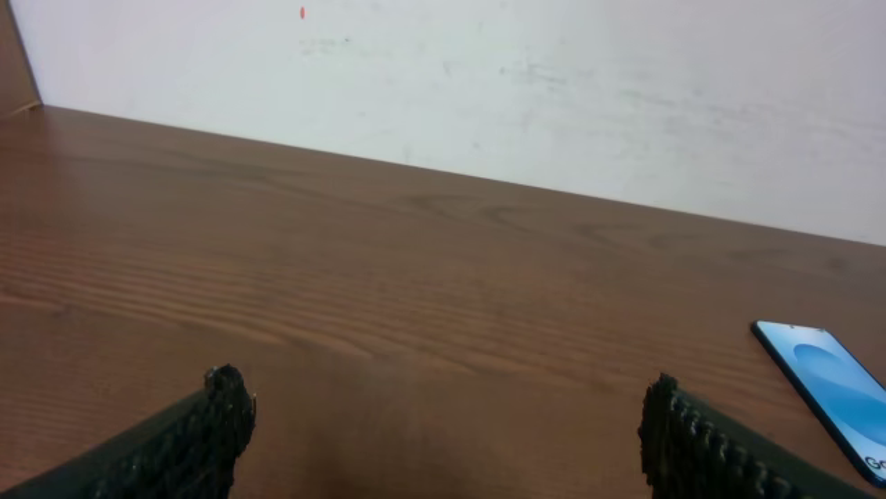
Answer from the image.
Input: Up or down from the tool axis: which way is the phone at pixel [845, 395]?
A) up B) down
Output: B)
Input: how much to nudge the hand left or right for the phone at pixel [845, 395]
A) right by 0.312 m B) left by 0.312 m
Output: A)
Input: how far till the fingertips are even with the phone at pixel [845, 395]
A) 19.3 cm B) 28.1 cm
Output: A)
